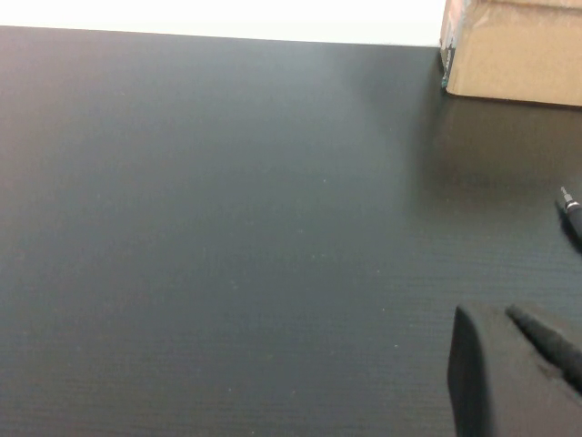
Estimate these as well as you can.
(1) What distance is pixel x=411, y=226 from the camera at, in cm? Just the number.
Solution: 36
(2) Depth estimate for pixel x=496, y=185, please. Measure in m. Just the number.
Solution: 0.40
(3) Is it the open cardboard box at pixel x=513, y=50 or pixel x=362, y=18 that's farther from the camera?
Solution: pixel x=362, y=18
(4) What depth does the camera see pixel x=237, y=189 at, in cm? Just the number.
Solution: 39
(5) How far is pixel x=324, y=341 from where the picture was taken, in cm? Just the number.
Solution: 29
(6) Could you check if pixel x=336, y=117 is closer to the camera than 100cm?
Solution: yes
